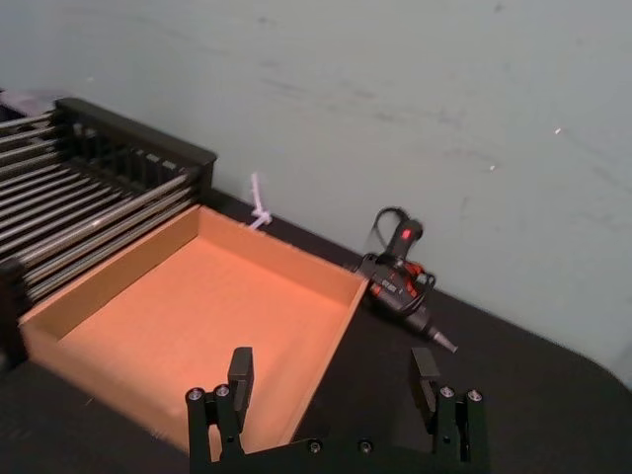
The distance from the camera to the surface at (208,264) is 400 millimetres.
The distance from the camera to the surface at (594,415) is 349 millimetres.
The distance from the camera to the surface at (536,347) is 406 millimetres.
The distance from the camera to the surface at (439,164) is 400 millimetres.
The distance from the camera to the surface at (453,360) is 367 millimetres.
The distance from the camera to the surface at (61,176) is 458 millimetres.
